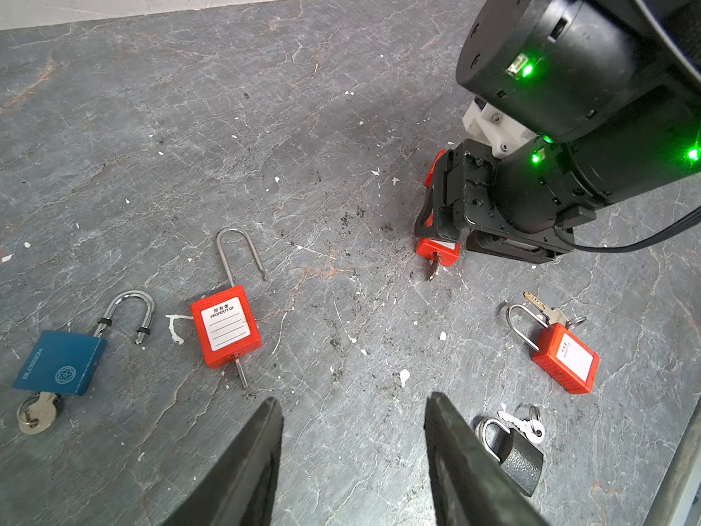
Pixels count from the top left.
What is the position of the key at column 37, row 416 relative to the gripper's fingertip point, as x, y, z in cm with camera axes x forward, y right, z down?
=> (9.3, -19.6, 4.9)
